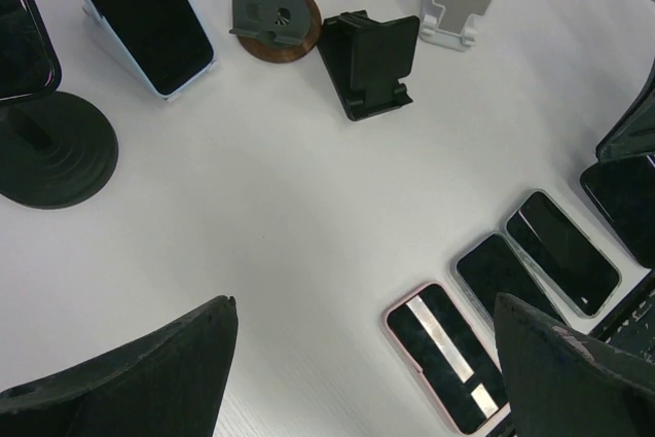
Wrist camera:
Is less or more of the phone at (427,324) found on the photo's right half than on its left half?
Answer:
more
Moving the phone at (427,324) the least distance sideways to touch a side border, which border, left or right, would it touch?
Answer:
right
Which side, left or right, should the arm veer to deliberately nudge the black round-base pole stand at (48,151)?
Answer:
left
